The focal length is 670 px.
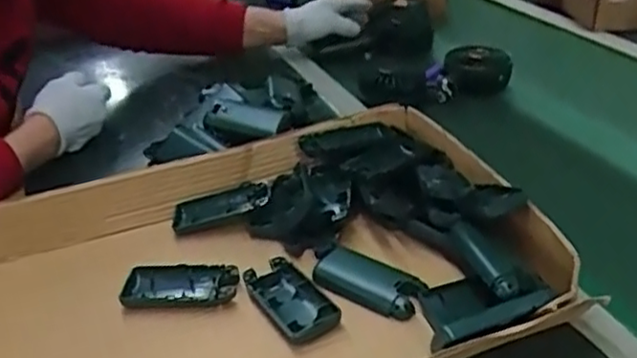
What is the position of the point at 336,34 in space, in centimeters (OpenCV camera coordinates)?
(2.8, -22.7, 104.9)

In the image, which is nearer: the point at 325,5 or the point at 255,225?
the point at 255,225

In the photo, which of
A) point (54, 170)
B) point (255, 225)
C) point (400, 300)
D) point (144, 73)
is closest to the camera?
point (400, 300)

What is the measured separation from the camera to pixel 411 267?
54.8 centimetres

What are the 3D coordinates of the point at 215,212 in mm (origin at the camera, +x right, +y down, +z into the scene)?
(-98, 31, 636)

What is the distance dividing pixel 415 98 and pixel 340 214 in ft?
1.076

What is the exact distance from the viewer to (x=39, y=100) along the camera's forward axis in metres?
0.803

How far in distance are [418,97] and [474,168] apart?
0.954ft

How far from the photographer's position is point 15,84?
0.837 m

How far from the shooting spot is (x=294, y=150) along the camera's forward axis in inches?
26.67

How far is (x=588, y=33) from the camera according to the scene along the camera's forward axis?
1033mm

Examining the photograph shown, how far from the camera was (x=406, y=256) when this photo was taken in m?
0.566

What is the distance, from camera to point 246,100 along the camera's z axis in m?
0.749

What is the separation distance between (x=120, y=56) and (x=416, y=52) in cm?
45.6

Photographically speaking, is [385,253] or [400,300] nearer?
[400,300]

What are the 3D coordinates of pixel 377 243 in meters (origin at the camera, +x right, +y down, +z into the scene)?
(0.051, 0.056, 0.574)

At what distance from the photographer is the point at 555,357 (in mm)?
461

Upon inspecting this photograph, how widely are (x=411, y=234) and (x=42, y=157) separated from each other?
17.33 inches

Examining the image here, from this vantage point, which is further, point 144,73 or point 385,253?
point 144,73

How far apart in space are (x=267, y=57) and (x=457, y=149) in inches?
16.95

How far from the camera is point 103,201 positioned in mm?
617

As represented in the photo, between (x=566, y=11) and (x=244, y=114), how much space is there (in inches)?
25.69

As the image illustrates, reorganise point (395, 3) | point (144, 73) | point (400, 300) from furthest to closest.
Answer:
point (395, 3)
point (144, 73)
point (400, 300)
